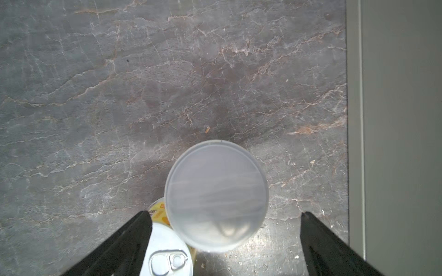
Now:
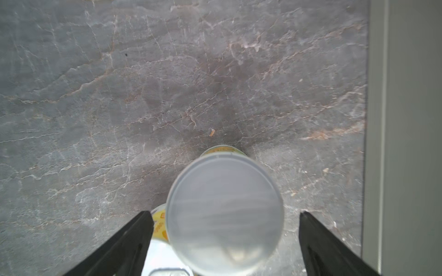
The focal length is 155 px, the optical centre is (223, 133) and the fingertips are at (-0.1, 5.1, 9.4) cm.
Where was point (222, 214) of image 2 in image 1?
[214, 194]
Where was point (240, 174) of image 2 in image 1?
[229, 158]
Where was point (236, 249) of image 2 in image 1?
[228, 225]
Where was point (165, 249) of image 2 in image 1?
[165, 232]
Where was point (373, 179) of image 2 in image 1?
[355, 169]
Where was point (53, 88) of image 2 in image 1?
[60, 92]
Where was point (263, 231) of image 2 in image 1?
[250, 208]
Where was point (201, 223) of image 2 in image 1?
[196, 202]
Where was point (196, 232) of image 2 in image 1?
[192, 210]
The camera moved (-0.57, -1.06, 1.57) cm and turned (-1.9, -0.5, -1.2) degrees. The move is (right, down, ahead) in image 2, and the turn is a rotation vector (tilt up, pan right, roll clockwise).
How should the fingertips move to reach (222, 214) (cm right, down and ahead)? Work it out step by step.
Match in image 1: (214, 194)
Lens distortion: small
Corrected for the turn = (214, 194) rotated by (1.9, 0.5, 1.2) degrees = (214, 188)
Disparity in y = 188 - 214 = -26 px
Pixels from centre = 188 - 133 = 55 px
Depth = (focal length × move down - pixels from centre × move ahead) / disparity = (155 × (-1.06) - 55 × 1.57) / (-26) = (-164.3 - 86.35) / (-26) = -250.65 / (-26) = 9.6 cm
Right of the camera ≈ -0.1 cm
Down from the camera ≈ 4.8 cm
From the fingertips = (right, down, depth) - fingertips = (-0.1, 4.8, 9.6) - (-0.1, 5.1, 9.4) = (0.0, -0.3, 0.2) cm
Between the fingers? yes
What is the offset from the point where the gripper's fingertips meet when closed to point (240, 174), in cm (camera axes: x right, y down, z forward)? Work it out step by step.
Match in image 1: (229, 158)
Lens distortion: small
Corrected for the turn = (229, 158) rotated by (1.9, 0.5, 1.2) degrees = (230, 153)
Disparity in y = 153 - 174 = -21 px
Pixels from centre = 153 - 133 = 20 px
Depth = (focal length × move down - pixels from centre × move ahead) / disparity = (155 × (-1.06) - 20 × 1.57) / (-21) = (-164.3 - 31.4) / (-21) = -195.7 / (-21) = 9.3 cm
Right of the camera ≈ 1.0 cm
Down from the camera ≈ 2.3 cm
From the fingertips = (right, down, depth) - fingertips = (1.0, 2.3, 9.3) - (-0.1, 5.1, 9.4) = (1.1, -2.8, -0.1) cm
Between the fingers? no
